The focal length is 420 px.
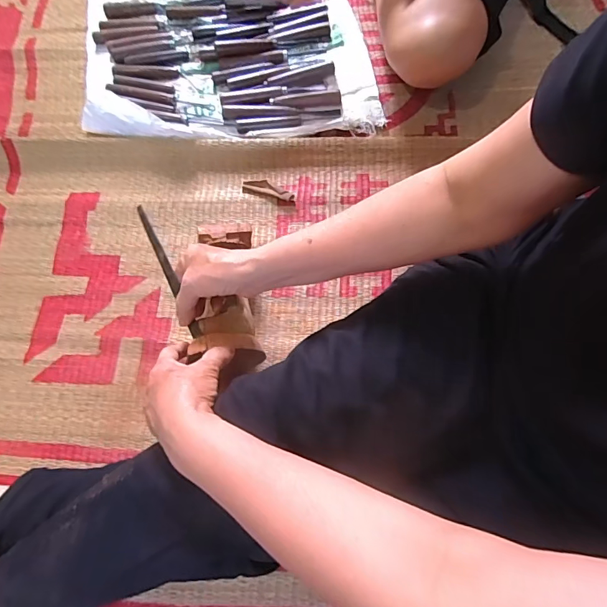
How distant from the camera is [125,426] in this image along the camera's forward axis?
0.547 metres

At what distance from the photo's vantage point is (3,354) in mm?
573

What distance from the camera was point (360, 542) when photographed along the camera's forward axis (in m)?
0.253

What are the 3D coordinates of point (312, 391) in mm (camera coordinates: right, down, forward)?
(8, 72, 361)

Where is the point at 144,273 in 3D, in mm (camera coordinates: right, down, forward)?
(-229, -47, 604)

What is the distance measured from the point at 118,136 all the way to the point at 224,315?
1.205 ft

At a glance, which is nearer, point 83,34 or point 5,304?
point 5,304

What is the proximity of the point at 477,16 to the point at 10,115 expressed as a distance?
73.1cm

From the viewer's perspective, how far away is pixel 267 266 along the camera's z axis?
0.407m

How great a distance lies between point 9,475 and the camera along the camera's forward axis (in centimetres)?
53.3

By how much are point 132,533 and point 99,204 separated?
1.509ft

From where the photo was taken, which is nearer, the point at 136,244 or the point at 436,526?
the point at 436,526

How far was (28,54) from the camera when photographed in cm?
70.0

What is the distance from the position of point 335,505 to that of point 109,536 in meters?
0.216

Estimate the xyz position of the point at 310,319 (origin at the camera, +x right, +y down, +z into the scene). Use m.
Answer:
(0.010, 0.018, 0.577)

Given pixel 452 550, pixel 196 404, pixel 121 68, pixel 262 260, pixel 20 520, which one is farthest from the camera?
pixel 121 68

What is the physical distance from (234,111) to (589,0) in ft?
2.106

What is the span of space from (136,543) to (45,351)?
1.057ft

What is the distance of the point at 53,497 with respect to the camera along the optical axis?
0.463 meters

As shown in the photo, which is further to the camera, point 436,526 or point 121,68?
point 121,68

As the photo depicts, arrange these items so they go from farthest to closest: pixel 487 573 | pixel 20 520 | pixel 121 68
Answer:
pixel 121 68 → pixel 20 520 → pixel 487 573

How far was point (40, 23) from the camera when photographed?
723 millimetres

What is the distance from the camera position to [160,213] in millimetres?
622
